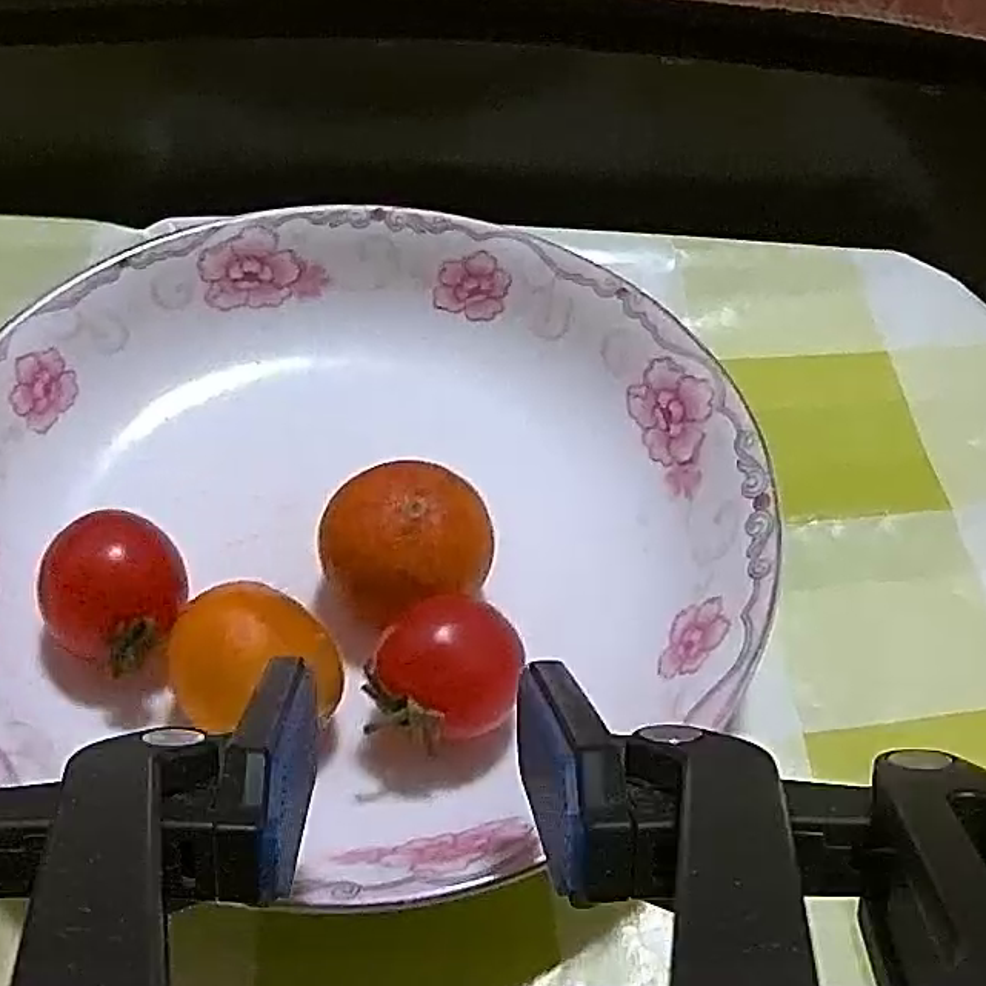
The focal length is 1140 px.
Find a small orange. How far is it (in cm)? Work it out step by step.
Location: (233, 628)
Endpoints: (166, 666), (334, 643)
Apparent span = sqrt((334 - 166)**2 + (666 - 643)**2) = 170 px
Real span ~ 3.2 cm
Distance = focal length * real span / apparent span = 1140 * 3.2 / 170 = 21.5 cm
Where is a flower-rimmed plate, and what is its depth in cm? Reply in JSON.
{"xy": [216, 371], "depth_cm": 27.9}
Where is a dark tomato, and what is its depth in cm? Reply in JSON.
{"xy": [113, 579], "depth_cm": 21.1}
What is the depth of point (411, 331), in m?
0.29
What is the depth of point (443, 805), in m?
0.20
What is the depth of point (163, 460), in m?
0.26
